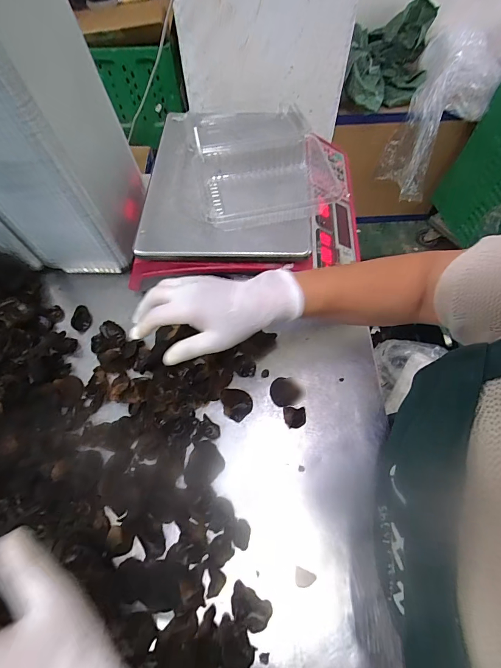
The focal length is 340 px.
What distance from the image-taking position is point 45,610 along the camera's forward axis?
0.730 ft

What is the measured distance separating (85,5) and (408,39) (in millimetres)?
1084

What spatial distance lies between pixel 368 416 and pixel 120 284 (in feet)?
1.32

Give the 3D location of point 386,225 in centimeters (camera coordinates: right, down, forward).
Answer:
(67.8, -54.4, 170.2)

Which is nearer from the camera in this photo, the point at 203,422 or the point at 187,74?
the point at 203,422

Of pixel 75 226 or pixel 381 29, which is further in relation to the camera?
pixel 381 29

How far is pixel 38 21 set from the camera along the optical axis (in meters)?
0.37

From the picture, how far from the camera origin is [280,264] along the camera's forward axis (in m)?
0.43

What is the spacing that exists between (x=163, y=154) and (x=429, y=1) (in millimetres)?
1238

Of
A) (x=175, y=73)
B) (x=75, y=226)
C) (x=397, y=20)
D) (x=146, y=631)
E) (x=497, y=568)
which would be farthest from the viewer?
(x=397, y=20)

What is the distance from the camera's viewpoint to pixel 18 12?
36.1cm

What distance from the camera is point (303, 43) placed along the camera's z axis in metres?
0.89

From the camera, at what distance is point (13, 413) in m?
0.40

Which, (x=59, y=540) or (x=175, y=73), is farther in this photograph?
(x=175, y=73)

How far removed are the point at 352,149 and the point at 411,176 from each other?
0.863ft

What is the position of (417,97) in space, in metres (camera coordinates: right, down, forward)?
(0.593, -0.839, 1.202)

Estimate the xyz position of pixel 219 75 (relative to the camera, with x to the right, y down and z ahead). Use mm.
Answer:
(-92, -768, 1006)

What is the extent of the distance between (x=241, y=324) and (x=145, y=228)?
0.21 m

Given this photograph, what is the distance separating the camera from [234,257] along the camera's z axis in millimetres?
428

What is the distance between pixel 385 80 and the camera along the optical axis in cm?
122.8

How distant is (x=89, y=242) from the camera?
46.0 cm

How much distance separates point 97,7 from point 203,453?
1457mm

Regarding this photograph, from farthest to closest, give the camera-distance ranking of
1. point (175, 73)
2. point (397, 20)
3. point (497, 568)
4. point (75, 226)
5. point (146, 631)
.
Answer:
point (397, 20) → point (175, 73) → point (75, 226) → point (146, 631) → point (497, 568)
